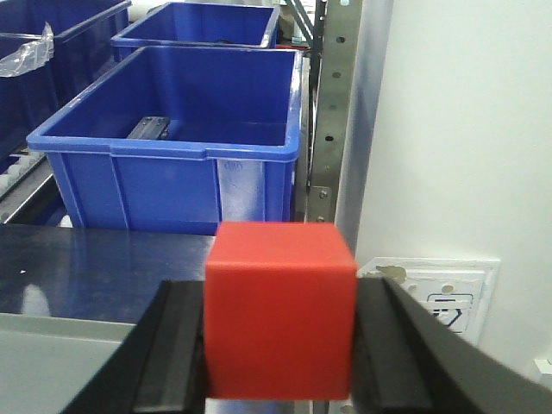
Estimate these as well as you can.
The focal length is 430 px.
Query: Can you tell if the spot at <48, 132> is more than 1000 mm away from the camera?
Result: nope
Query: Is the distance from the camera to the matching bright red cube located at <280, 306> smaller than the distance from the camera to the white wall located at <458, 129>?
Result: yep
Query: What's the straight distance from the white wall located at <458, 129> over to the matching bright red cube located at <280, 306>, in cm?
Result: It's about 73.9 cm.
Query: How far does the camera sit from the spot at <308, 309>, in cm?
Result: That's 9.1 cm.
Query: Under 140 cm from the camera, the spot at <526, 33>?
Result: yep
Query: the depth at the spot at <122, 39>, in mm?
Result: Roughly 961 mm.
